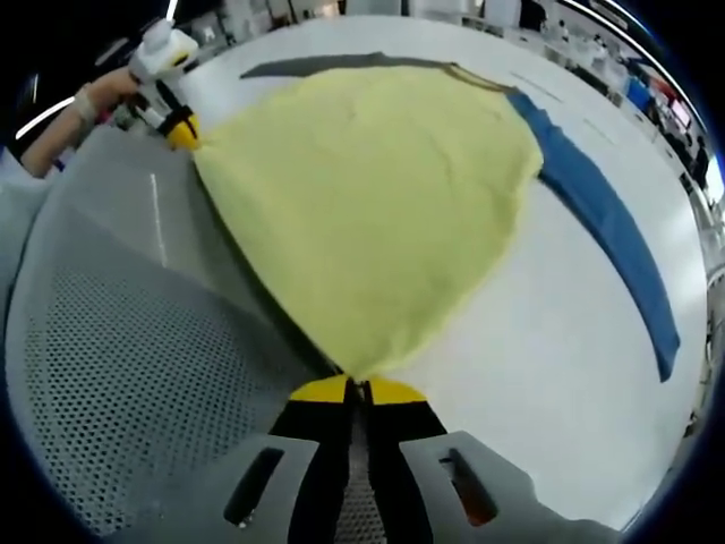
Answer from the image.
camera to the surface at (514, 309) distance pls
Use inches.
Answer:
5.1
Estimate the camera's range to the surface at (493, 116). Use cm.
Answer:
21.1
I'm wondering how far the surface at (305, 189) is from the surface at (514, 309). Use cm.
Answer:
17.8
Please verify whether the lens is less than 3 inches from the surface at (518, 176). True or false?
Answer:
False
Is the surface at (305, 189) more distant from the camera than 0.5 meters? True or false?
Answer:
False
